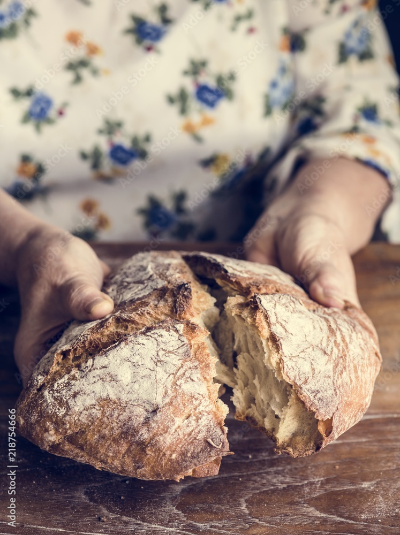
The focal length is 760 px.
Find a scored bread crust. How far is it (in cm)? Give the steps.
Position in the image: (174, 371)
Opposite edges: (19, 398), (377, 342)
Size in pixels = sqrt((377 - 19)**2 + (398 - 342)**2) = 362 px
Physical size ~ 27.0 cm
Distance = focal length * physical size / size in pixels = 760 * 27.0 / 362 = 56.7 cm
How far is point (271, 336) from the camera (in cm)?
56.8
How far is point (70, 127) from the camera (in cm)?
73.6
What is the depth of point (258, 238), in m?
0.753
